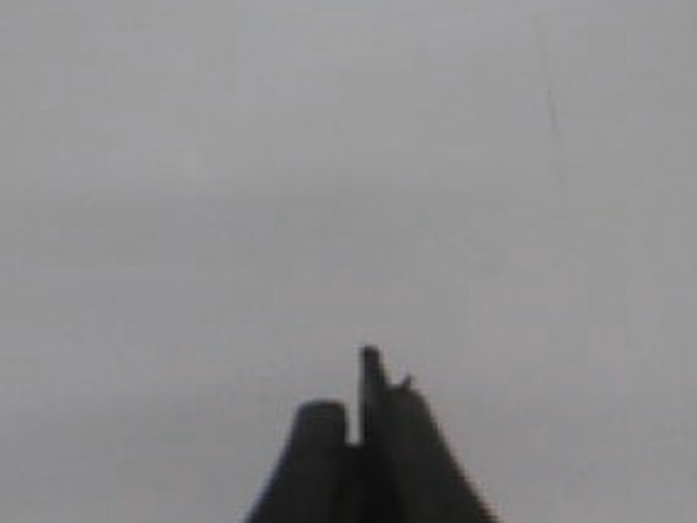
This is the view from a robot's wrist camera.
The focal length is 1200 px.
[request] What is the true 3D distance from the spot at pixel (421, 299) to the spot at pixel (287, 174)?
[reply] 2.1 inches
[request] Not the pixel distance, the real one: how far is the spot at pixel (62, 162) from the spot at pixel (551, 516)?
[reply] 6.9 inches
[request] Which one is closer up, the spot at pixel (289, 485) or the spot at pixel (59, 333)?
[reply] the spot at pixel (289, 485)
